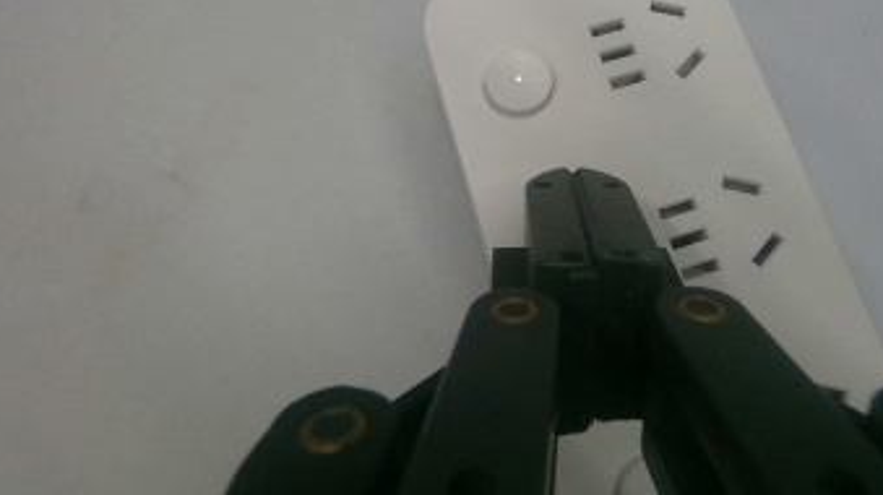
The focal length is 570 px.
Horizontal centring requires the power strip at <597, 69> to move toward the left.
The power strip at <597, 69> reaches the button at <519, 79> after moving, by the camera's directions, 1.6 cm left, 0.2 cm down and 0.1 cm back.
